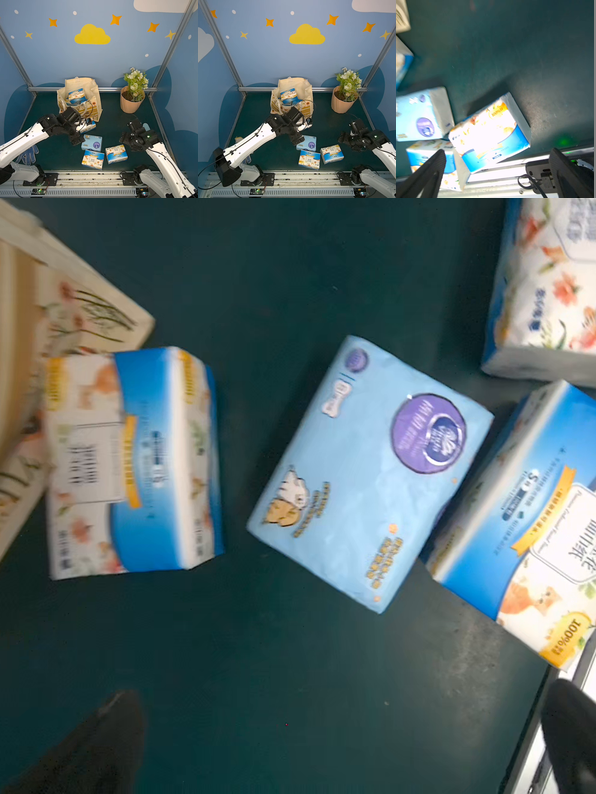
Prompt: Which direction, left or right, aligns the end effector with the similar floral pack located at (131, 459)?
Response: left

Prompt: How far away along the pointing direction is the similar floral pack located at (131, 459) from the gripper fingertips?
Response: 150 mm

